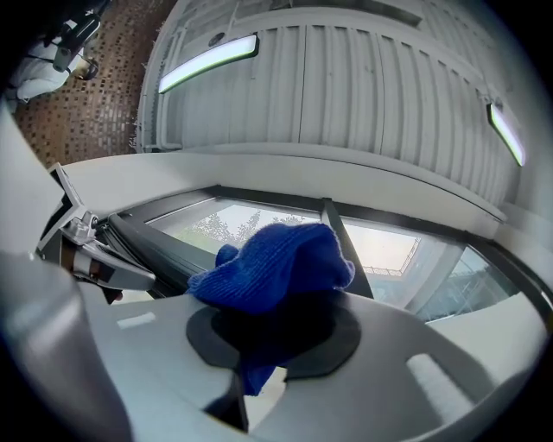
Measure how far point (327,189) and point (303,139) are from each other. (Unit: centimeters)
Roughly 52.5 cm in a straight line.
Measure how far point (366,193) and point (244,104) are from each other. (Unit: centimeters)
Roughly 138.9 cm in a straight line.
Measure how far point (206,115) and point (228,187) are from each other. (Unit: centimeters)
Roughly 98.6 cm in a straight line.
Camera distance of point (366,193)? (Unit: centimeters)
About 83.6 cm from the camera.
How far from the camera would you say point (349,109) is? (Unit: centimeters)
I'd estimate 83.9 cm.
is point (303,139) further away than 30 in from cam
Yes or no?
Yes
